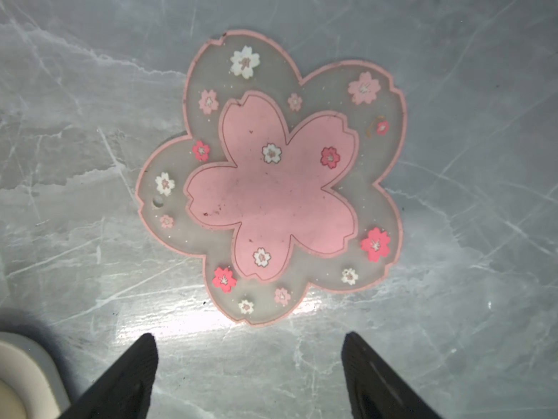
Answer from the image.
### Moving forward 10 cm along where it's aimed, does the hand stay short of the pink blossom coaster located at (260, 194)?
No

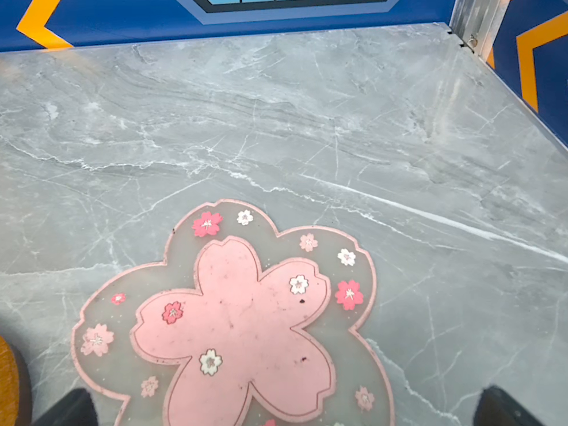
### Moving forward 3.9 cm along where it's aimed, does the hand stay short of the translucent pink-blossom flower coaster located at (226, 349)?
Yes

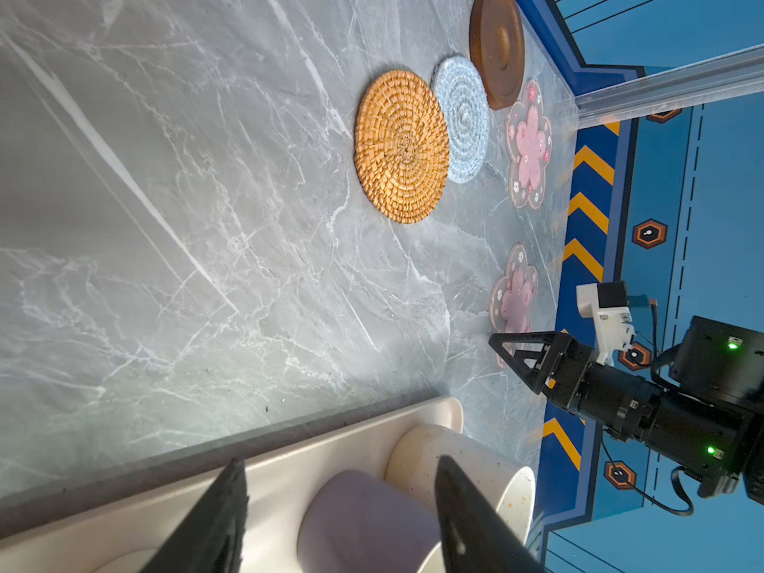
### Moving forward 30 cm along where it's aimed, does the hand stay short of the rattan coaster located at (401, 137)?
No

